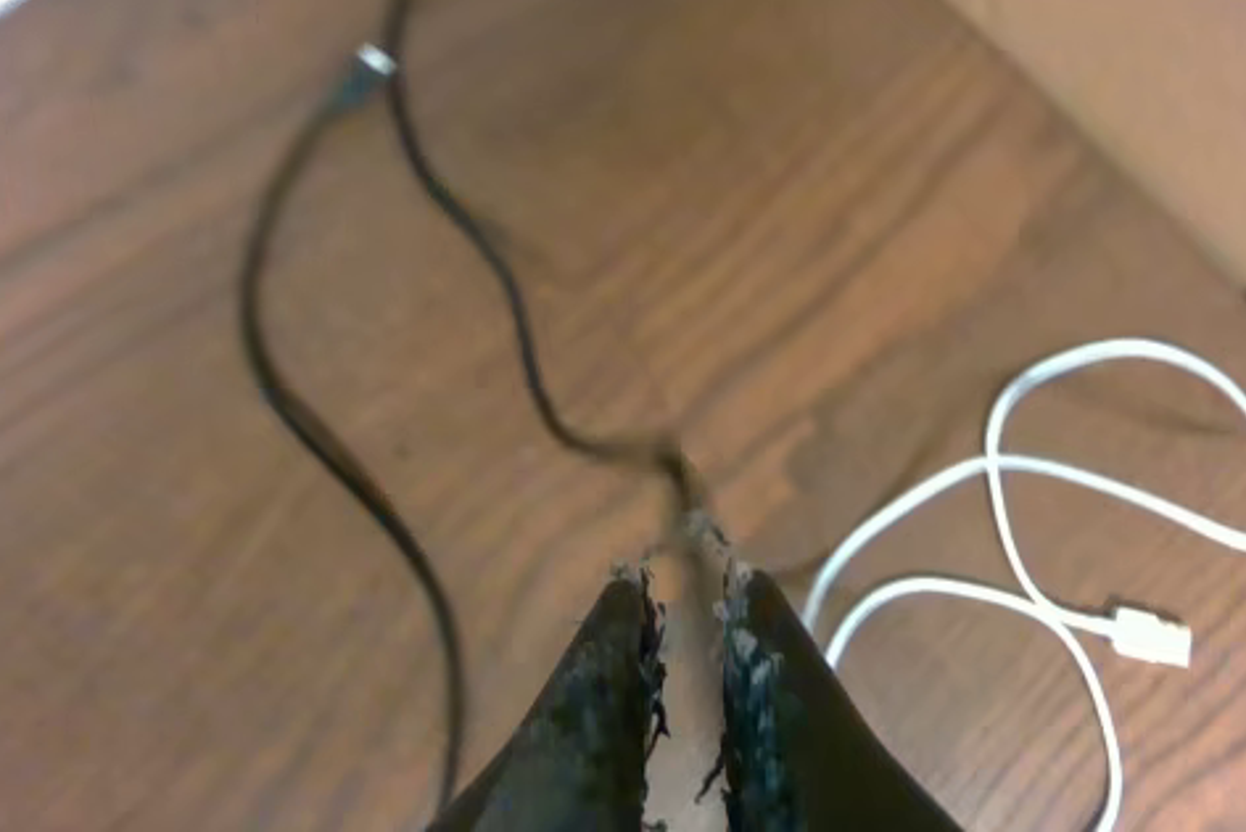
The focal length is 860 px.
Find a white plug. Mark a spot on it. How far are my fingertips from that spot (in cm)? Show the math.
Where the fingertips would meet: pixel (671, 667), depth ≈ 9.5 cm
White plug: pixel (1152, 637), depth ≈ 29.7 cm
Ahead = object depth - fingertip depth = 29.7 - 9.5 = 20.2 cm
Right of the fingertips ≈ 16.8 cm
Down from the fingertips ≈ 6.5 cm
Straight-line distance = √(ahead² + right² + down²) = √(20.2² + 16.8² + 6.5²) = 27.1 cm
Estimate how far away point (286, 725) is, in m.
0.29
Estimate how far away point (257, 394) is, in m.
0.31
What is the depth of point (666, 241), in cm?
32.5
